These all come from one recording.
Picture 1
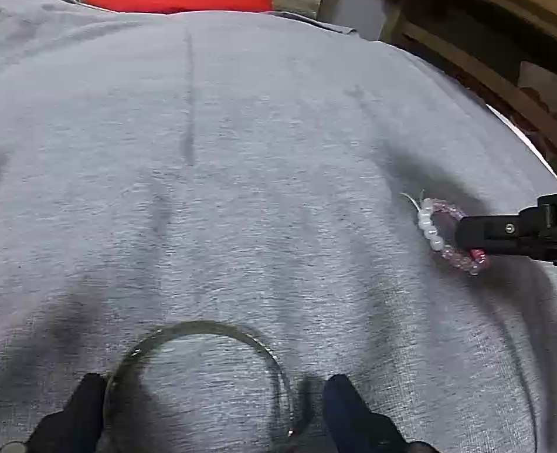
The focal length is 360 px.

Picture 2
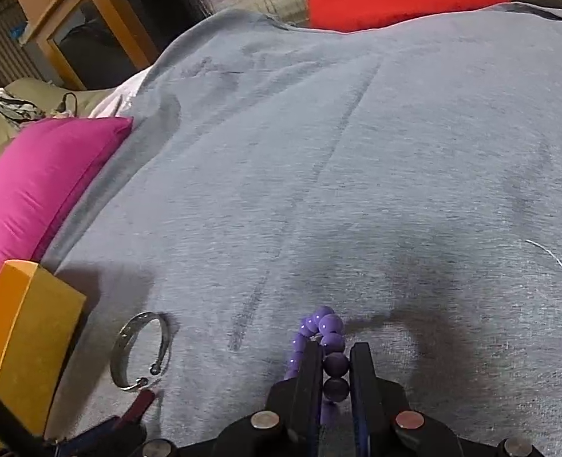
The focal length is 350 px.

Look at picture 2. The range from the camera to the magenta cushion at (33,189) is 429 millimetres.
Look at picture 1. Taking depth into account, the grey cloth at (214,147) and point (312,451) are 167 millimetres apart.
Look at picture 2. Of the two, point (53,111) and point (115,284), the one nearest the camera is point (115,284).
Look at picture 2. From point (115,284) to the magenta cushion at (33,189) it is 269 millimetres.
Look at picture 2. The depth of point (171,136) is 498 millimetres.
